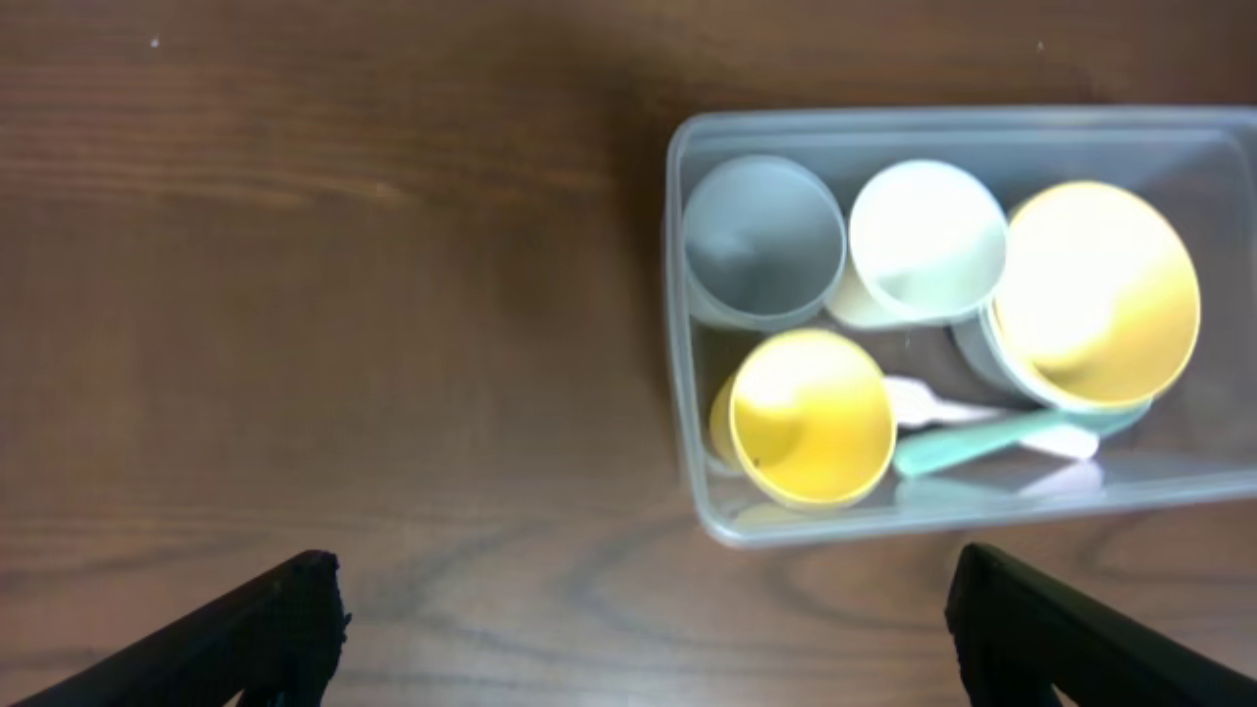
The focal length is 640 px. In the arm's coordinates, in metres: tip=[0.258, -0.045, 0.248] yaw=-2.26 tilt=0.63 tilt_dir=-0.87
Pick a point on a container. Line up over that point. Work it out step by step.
Container: at (1175, 154)
Spot straight below the gripper: (569, 488)
Offset right in the image ≈ 0.316 m
Offset up in the image ≈ 0.180 m
Image right, in the arm's axes = (cos(yaw), sin(yaw)) = (cos(-2.26), sin(-2.26)) = (-0.636, -0.772)
Image up, in the arm's axes = (-sin(yaw), cos(yaw)) = (0.772, -0.636)
Move = offset right × image right + offset up × image up = 0.316 × (-0.636, -0.772) + 0.180 × (0.772, -0.636) = (-0.062, -0.358) m
Target = tip + move = (0.258, -0.045) + (-0.062, -0.358) = (0.196, -0.403) m
Distance to move = √((-0.062)² + (-0.358)²) = 0.363 m
Lined up before moving (within 0.02 m)? 0.363 ≥ 0.02, so no
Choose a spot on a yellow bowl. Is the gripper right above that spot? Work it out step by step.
Yellow bowl: at (800, 411)
Spot straight below the gripper: (569, 488)
Offset right in the image ≈ 0.108 m
Offset up in the image ≈ 0.040 m
Image right, in the arm's axes = (cos(yaw), sin(yaw)) = (cos(-2.26), sin(-2.26)) = (-0.636, -0.772)
Image up, in the arm's axes = (-sin(yaw), cos(yaw)) = (0.772, -0.636)
Move = offset right × image right + offset up × image up = 0.108 × (-0.636, -0.772) + 0.040 × (0.772, -0.636) = (-0.038, -0.109) m
Target = tip + move = (0.258, -0.045) + (-0.038, -0.109) = (0.220, -0.154) m
Distance to move = √((-0.038)² + (-0.109)²) = 0.115 m
Lined up (within 0.02 m)? 0.115 ≥ 0.02, so no
